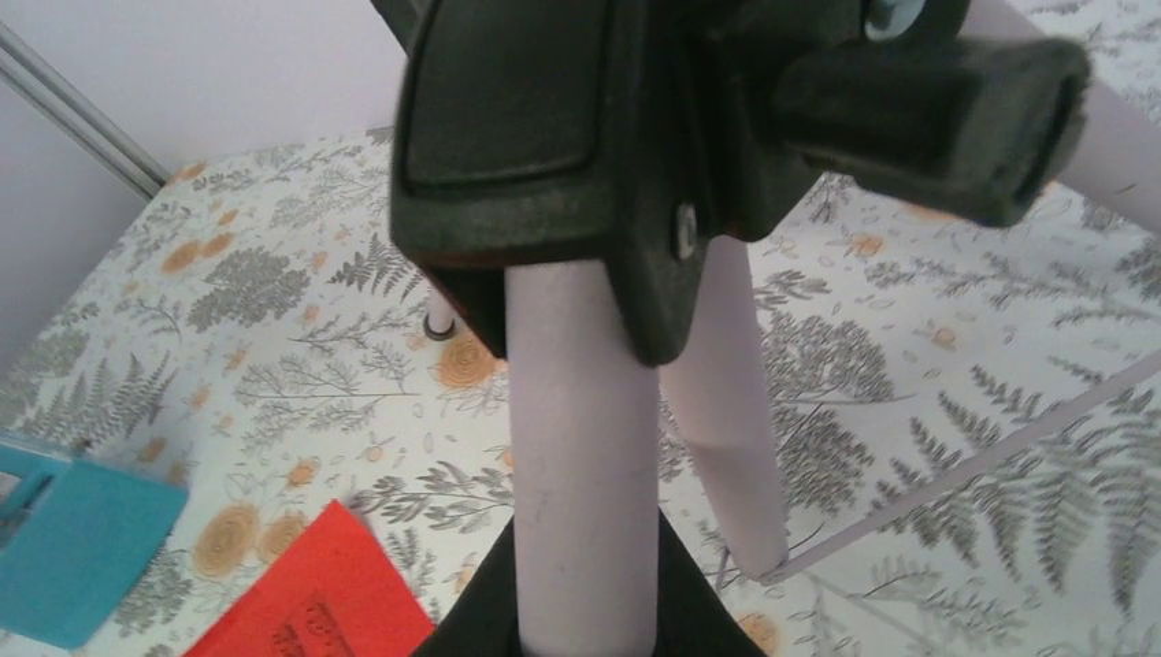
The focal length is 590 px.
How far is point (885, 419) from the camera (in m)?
0.256
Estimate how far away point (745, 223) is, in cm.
6.1
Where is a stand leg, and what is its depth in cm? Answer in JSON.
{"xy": [582, 383], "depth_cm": 5.0}
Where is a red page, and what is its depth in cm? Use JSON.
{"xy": [327, 605], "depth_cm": 28.6}
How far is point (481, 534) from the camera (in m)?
0.285
